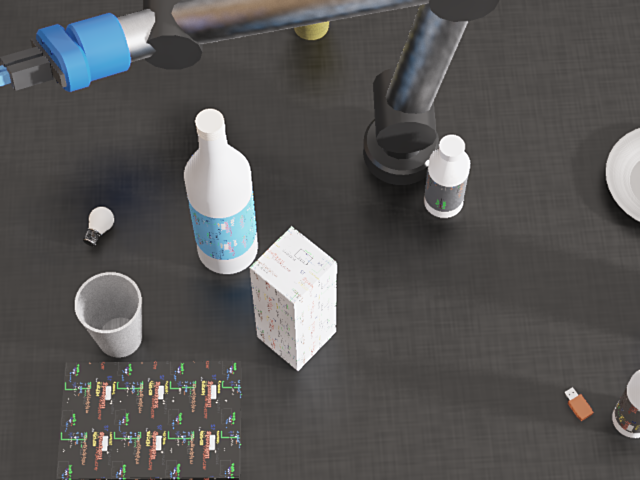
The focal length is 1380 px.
The distance between the lens and the surface at (180, 465) is 5.2 feet.
Of the box near (294, 297) and the bulb near (98, 224), the shallower in depth is the box.
The camera sees the bottle near (220, 199) at a depth of 5.1 feet.
